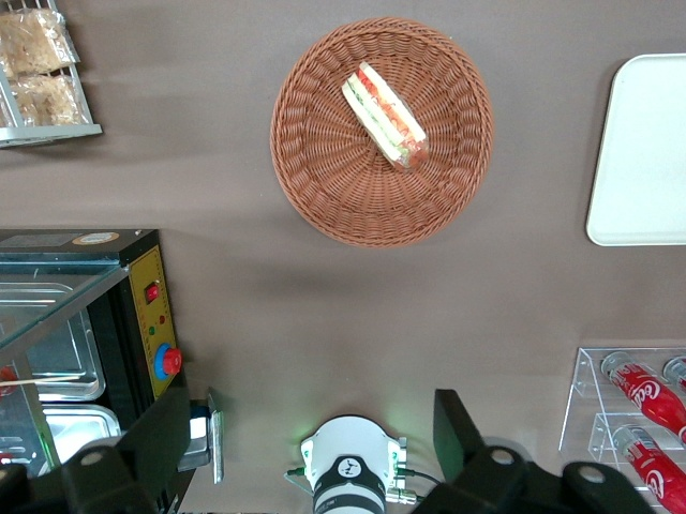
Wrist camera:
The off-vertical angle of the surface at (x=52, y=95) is 78 degrees.
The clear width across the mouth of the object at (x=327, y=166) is 274 millimetres.
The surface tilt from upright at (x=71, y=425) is 89 degrees.
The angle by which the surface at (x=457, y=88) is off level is 61 degrees.
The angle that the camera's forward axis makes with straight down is 20 degrees.
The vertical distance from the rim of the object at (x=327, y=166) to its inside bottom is 46 millimetres.
